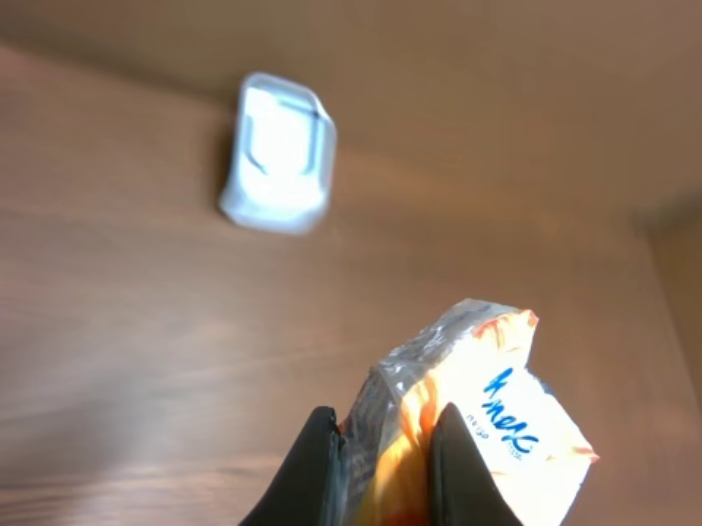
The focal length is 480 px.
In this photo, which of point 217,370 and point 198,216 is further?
point 198,216

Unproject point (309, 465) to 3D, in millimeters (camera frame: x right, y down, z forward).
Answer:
(-6, 28, 65)

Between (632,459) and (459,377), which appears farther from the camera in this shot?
(632,459)

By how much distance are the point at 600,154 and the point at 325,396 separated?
0.553 meters

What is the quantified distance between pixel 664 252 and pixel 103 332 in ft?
3.418

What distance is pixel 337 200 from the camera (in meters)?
0.581

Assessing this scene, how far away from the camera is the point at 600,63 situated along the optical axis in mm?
533

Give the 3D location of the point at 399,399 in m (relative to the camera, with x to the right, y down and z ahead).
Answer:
(0.008, 0.023, 0.080)

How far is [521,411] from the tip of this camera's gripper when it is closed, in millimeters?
39

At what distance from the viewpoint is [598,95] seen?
585 millimetres

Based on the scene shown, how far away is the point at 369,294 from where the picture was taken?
1.836 feet

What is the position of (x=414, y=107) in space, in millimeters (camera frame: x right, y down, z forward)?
(78, -192, 585)

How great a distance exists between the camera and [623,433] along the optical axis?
73.7 centimetres

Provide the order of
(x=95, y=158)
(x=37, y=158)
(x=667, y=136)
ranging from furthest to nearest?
(x=667, y=136), (x=95, y=158), (x=37, y=158)

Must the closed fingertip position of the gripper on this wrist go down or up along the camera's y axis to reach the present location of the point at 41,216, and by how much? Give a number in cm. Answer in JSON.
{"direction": "up", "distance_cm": 7.3}

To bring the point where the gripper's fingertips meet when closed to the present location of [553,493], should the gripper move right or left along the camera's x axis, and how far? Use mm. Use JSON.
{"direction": "right", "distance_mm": 44}

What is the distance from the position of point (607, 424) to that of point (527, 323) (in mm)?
748

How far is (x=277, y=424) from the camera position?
0.450 m

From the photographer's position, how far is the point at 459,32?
47.9cm

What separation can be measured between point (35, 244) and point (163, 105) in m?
0.194

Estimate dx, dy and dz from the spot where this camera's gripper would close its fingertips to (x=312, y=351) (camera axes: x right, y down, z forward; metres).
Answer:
(-0.040, 0.058, 0.400)

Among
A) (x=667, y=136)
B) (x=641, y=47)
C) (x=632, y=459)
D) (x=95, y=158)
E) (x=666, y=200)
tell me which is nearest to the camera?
(x=95, y=158)

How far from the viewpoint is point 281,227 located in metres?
0.520

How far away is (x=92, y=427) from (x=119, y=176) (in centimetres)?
22.6

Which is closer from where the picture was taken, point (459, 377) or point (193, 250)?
point (459, 377)

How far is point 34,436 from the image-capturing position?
0.350 meters

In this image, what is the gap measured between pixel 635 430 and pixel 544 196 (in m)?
0.412
